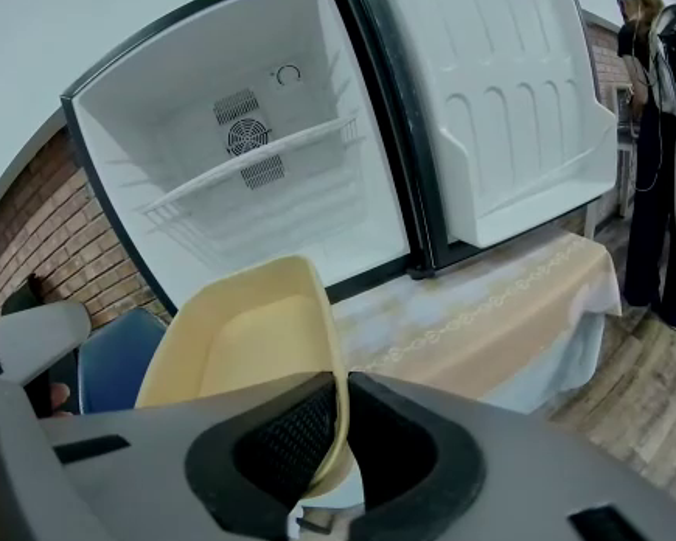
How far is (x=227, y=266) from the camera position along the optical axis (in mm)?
540

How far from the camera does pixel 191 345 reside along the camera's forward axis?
16.4 cm

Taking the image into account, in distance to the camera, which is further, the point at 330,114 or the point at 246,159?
the point at 330,114

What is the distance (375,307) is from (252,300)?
217 millimetres

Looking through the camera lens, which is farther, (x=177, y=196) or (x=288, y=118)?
(x=288, y=118)

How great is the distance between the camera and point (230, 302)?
19.1 cm

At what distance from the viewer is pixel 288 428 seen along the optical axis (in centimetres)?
7.1

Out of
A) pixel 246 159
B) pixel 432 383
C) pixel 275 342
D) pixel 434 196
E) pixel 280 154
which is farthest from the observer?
pixel 280 154

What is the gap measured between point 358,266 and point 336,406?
29.3cm

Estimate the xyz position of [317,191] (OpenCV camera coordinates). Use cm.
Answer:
(-4.5, -17.5, 50.5)

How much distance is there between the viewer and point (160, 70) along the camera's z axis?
0.787ft

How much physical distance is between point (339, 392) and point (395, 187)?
292mm

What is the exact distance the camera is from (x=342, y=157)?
1.548 feet

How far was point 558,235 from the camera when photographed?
0.328m

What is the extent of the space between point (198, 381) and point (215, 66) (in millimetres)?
497

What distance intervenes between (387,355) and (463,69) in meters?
0.374

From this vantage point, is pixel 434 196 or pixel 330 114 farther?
pixel 330 114

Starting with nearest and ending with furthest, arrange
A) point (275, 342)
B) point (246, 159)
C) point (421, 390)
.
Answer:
point (421, 390)
point (275, 342)
point (246, 159)

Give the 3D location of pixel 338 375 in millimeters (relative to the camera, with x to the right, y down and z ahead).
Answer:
(0, 49, 104)

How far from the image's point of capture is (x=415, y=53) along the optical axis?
0.627 feet

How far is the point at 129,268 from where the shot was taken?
69.0 centimetres

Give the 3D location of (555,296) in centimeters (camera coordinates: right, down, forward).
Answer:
(29.4, 3.8, 25.0)

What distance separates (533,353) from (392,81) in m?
0.403
